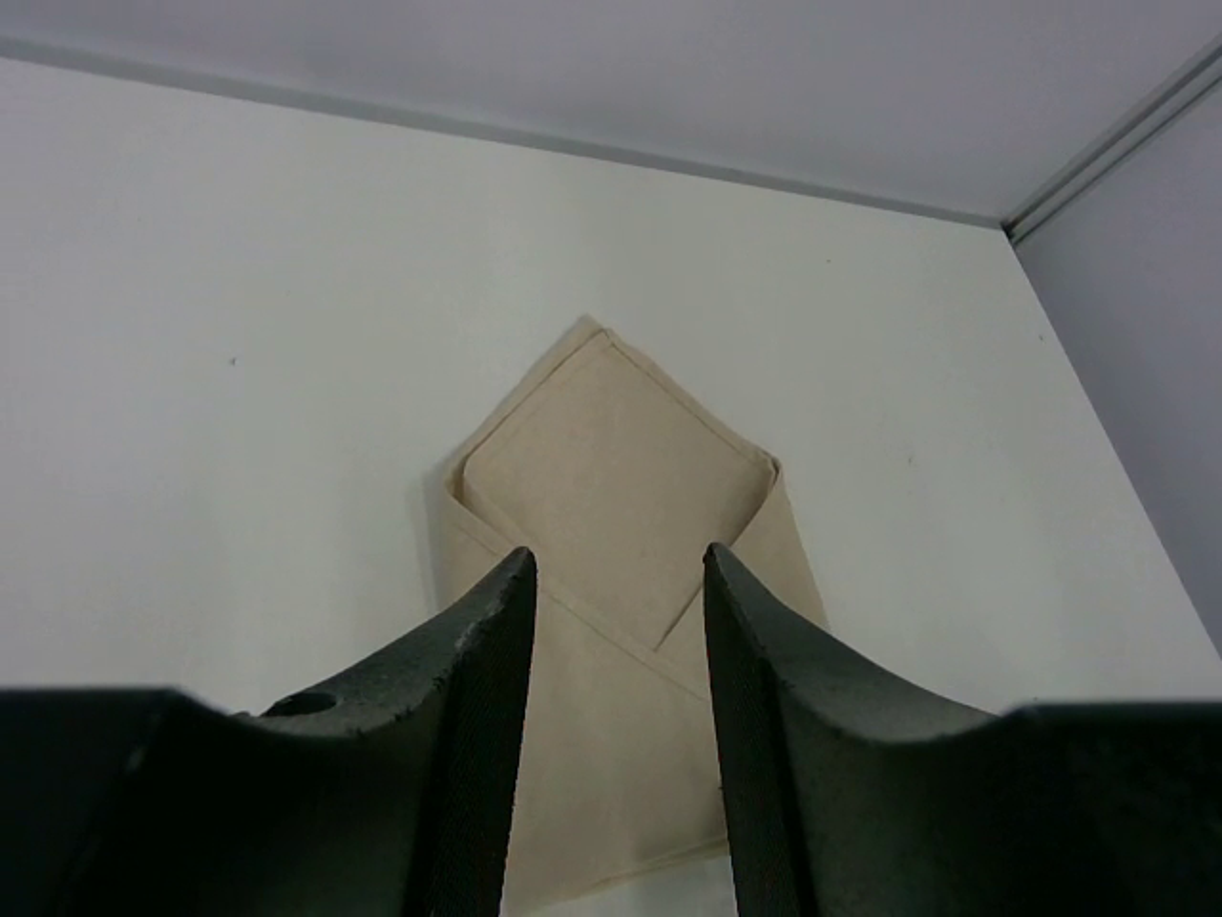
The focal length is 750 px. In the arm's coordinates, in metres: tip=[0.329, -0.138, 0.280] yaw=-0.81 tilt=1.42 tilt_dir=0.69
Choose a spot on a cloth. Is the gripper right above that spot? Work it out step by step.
Cloth: pixel (600, 469)
Spot straight below the gripper: (404, 755)
Gap right in the image ~ 0.097 m
Gap up in the image ~ 0.177 m
Image right, in the arm's axes = (cos(yaw), sin(yaw)) = (cos(-0.81), sin(-0.81)) = (0.689, -0.724)
Image up, in the arm's axes = (-sin(yaw), cos(yaw)) = (0.724, 0.689)
Move = gap right * image right + gap up * image up = 0.097 * (0.689, -0.724) + 0.177 * (0.724, 0.689) = (0.195, 0.052) m
New position = tip + move = (0.329, -0.138) + (0.195, 0.052) = (0.524, -0.086) m
Distance to move = sqrt(0.195**2 + 0.052**2) = 0.202 m
Lined up (within 0.02 m)? 0.202 >= 0.02, so no
